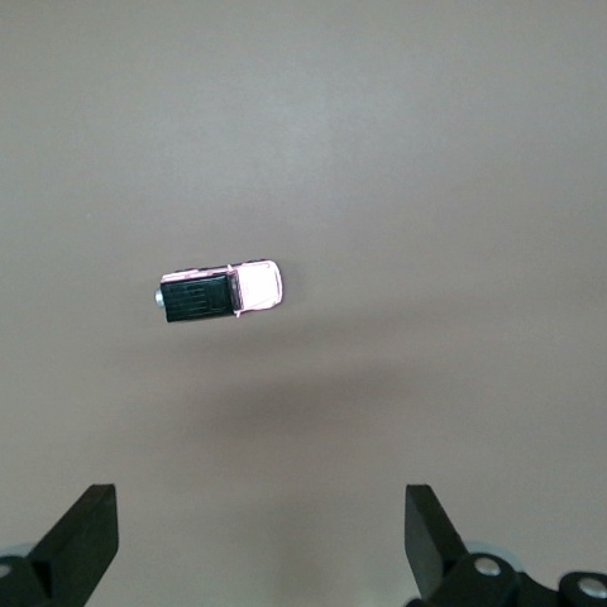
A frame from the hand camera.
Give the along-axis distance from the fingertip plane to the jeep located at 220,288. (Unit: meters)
Around 0.345 m

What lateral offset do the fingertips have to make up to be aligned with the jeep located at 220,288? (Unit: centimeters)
Left 6.5 cm

